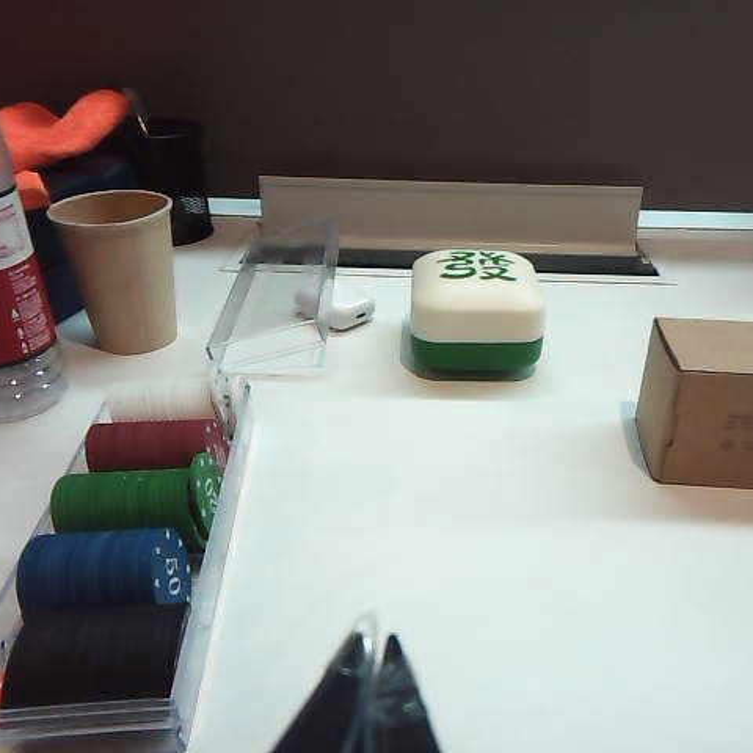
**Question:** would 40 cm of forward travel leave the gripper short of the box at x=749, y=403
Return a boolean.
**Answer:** False

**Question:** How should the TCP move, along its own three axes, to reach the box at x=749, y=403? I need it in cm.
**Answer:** Right by 15.8 cm, then down by 10.0 cm, then forward by 23.6 cm.

